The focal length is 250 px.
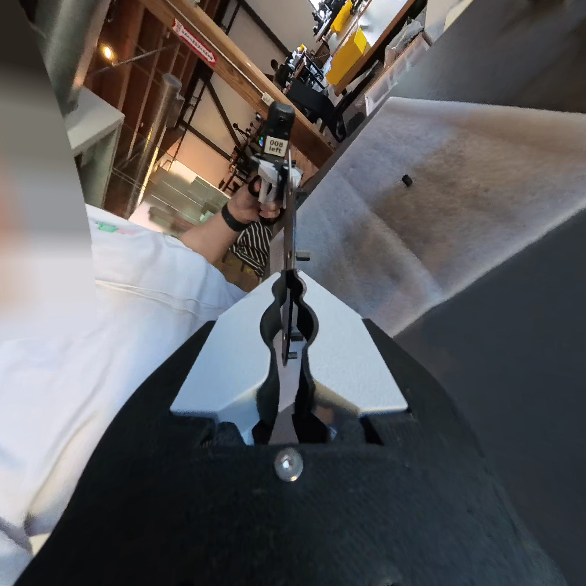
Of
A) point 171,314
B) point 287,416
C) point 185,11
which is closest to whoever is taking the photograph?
point 287,416

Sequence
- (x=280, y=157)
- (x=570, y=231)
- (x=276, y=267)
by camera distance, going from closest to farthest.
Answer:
(x=570, y=231) → (x=276, y=267) → (x=280, y=157)

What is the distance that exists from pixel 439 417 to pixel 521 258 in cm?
11.7

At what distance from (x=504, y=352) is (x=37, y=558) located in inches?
6.45

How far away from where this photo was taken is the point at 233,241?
0.520 metres

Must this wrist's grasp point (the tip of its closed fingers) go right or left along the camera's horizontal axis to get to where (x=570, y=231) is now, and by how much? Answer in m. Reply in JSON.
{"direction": "right", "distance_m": 0.135}

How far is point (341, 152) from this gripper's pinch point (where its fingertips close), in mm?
334

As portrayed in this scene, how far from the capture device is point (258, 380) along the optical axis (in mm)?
72

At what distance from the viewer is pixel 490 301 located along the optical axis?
132mm

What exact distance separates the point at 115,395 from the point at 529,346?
29.7 centimetres

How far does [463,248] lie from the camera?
0.154m

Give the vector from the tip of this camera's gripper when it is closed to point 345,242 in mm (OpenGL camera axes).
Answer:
(58, 41, -109)

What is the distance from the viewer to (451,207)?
0.575 feet

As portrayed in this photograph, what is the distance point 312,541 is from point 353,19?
4325mm

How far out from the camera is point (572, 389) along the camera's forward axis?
0.313 feet

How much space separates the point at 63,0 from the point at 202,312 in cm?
297.4

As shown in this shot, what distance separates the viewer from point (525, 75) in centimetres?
17.9

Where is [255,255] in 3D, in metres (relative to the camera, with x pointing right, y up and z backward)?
(-0.279, 0.279, -1.803)

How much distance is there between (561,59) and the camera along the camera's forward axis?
6.39 inches

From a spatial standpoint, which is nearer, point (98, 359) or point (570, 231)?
point (570, 231)

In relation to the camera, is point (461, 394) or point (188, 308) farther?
point (188, 308)

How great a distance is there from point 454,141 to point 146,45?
6.810m

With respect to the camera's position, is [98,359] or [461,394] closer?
[461,394]

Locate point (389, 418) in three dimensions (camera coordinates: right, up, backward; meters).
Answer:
(0.024, -0.032, -0.062)

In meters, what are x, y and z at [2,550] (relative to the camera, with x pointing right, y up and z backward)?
(-0.196, -0.174, -0.166)

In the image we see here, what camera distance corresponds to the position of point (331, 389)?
0.069 metres

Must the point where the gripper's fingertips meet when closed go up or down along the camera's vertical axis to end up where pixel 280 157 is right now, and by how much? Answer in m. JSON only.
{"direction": "up", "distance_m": 0.243}
